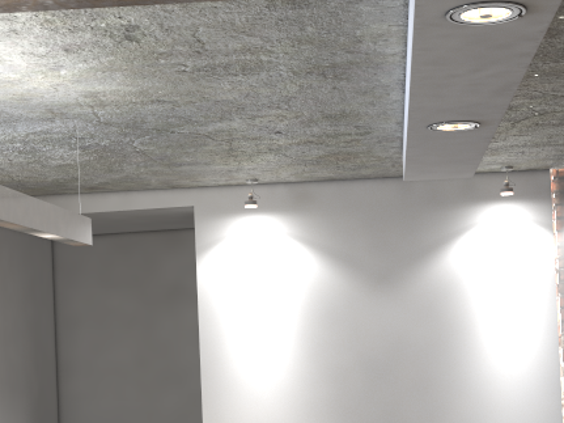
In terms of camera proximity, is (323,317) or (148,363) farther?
(148,363)

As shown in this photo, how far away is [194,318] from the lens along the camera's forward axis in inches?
334

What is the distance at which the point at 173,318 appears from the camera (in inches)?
334

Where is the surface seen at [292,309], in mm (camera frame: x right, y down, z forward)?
(64, 598, 7048)

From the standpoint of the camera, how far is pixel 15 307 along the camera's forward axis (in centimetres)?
771

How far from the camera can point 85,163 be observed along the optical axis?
608 centimetres

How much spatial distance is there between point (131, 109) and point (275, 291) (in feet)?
8.40

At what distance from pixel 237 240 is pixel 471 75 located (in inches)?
142

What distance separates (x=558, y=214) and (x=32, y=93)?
11.4ft

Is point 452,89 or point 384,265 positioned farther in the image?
point 384,265

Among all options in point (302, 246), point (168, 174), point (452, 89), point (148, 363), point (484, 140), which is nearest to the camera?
point (452, 89)

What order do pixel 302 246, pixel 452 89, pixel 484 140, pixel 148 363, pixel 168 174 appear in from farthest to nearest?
pixel 148 363
pixel 302 246
pixel 168 174
pixel 484 140
pixel 452 89

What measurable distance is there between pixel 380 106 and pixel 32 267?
13.1 ft

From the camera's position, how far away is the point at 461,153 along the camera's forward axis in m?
5.32

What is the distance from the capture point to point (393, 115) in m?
5.07

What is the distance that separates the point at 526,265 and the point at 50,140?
9.96ft

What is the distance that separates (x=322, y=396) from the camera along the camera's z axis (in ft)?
22.9

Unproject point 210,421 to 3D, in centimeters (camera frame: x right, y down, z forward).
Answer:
(-44, 128, 703)

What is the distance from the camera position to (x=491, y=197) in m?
7.00

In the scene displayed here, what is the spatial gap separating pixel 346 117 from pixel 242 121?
448 millimetres

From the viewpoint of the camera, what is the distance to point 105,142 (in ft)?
18.0

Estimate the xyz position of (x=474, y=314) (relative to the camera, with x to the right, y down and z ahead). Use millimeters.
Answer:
(1162, 623, 6938)

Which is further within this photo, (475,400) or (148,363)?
(148,363)
